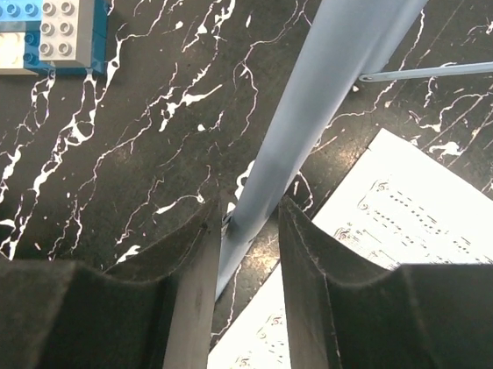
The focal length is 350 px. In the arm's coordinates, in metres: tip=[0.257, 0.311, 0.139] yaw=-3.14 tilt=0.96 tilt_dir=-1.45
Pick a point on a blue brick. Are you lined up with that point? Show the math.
Blue brick: at (4, 7)
Where the gripper would land if it went straight down: (278, 200)
Offset right in the picture ≈ -0.216 m
Offset up in the picture ≈ 0.152 m
Picture right, in the arm's axes = (cos(yaw), sin(yaw)) = (cos(-3.14), sin(-3.14)) = (-1.000, -0.002)
Picture up, in the arm's axes = (-sin(yaw), cos(yaw)) = (0.002, -1.000)
Move = offset right × picture right + offset up × picture up = -0.216 × (-1.000, -0.002) + 0.152 × (0.002, -1.000) = (0.216, -0.152) m
New position = tip + move = (0.257, 0.311) + (0.216, -0.152) = (0.473, 0.159) m
Distance to move = √(0.216² + (-0.152)²) = 0.264 m
Lined up (within 0.02 m)? 0.264 ≥ 0.02, so no
